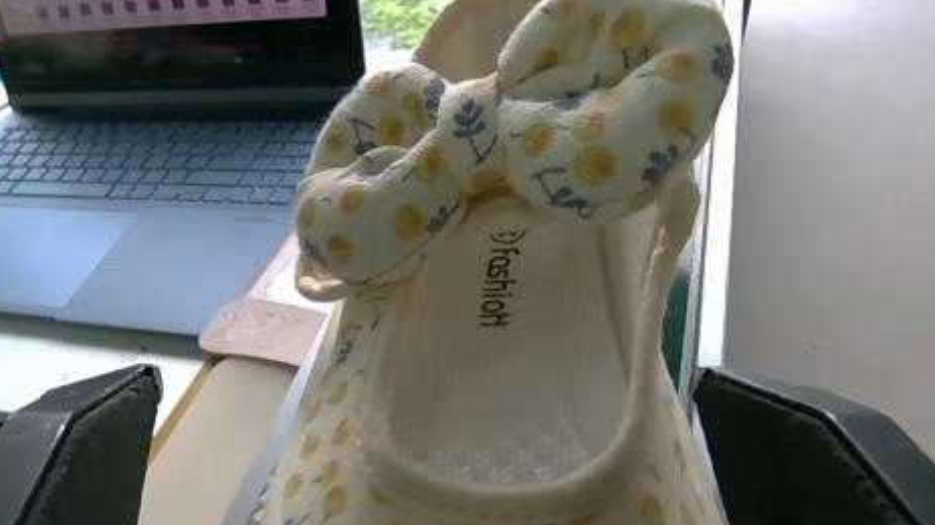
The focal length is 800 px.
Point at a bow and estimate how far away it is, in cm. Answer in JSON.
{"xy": [594, 112], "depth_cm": 9.8}
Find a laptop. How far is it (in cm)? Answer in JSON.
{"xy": [168, 9], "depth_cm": 56.7}
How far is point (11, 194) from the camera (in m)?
0.557
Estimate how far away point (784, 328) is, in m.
0.260
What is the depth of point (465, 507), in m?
0.104
